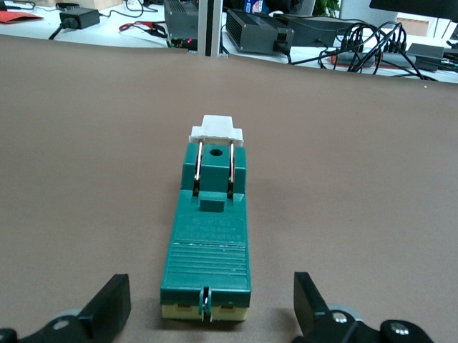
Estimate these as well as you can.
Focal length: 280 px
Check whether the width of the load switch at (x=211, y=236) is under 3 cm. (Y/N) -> N
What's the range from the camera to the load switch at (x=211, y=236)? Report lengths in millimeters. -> 150
